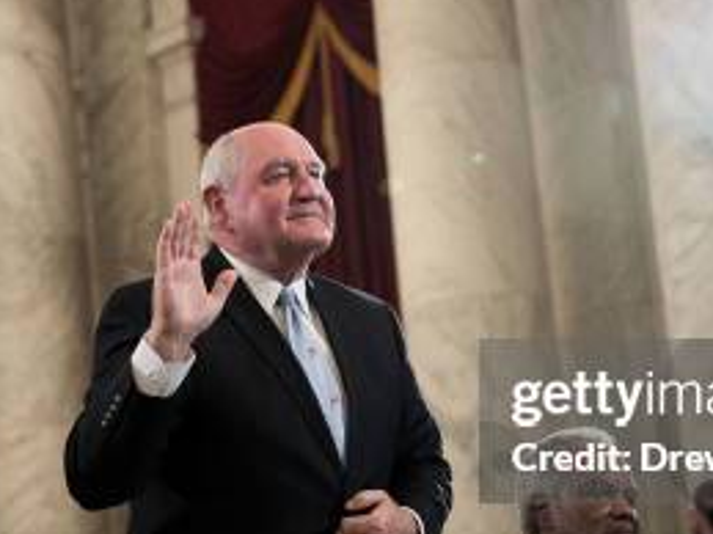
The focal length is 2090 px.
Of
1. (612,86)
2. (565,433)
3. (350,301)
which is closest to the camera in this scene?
(350,301)

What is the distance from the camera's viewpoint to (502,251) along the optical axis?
9557mm

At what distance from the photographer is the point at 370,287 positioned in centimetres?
1167

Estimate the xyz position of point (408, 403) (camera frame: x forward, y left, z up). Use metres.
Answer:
(3.93, -0.10, -0.26)

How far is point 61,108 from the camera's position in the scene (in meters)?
12.8

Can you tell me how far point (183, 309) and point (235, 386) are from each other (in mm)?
374

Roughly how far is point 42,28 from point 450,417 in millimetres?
4588

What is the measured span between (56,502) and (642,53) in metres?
5.08

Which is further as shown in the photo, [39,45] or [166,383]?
[39,45]

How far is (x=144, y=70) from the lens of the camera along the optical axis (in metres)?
13.4

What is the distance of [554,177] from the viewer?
34.1 feet

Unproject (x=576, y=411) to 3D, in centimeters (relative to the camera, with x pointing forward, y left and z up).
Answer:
(733, -77, -51)

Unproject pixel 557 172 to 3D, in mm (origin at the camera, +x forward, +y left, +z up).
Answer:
(10384, -998, 472)

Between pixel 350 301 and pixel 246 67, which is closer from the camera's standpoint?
pixel 350 301

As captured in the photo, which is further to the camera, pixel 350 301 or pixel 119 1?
pixel 119 1

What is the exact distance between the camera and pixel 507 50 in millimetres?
9879

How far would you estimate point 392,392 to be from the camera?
3841 millimetres

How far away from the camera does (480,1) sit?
9.83 metres

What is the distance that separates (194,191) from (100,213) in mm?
1031

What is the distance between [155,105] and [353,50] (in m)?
2.06

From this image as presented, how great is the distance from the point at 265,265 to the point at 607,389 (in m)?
4.62

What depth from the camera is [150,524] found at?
360 cm

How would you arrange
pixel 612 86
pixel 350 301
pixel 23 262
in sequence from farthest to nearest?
1. pixel 23 262
2. pixel 612 86
3. pixel 350 301
